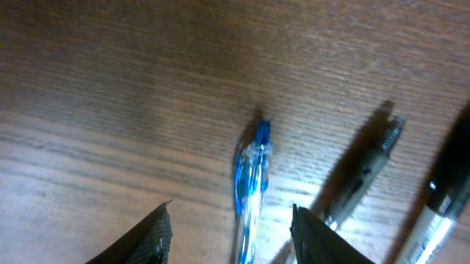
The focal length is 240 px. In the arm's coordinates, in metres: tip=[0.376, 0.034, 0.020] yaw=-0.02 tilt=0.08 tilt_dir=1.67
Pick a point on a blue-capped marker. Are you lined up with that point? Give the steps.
Blue-capped marker: at (252, 158)
Where the gripper would land: (233, 181)
Offset right in the picture ~ 0.009 m
Offset up in the picture ~ 0.014 m
Picture right, in the arm's axes = (cos(yaw), sin(yaw)) = (cos(-0.02), sin(-0.02)) = (1.000, -0.020)
Picture up, in the arm's axes = (-sin(yaw), cos(yaw)) = (0.020, 1.000)
Move = offset right * picture right + offset up * picture up = 0.009 * (1.000, -0.020) + 0.014 * (0.020, 1.000) = (0.009, 0.014) m
Goal = tip + move = (0.376, 0.034) + (0.009, 0.014) = (0.385, 0.048) m
Length of the move = sqrt(0.009**2 + 0.014**2) = 0.017 m
Lined up (within 0.02 m)? 0.017 < 0.02, so yes
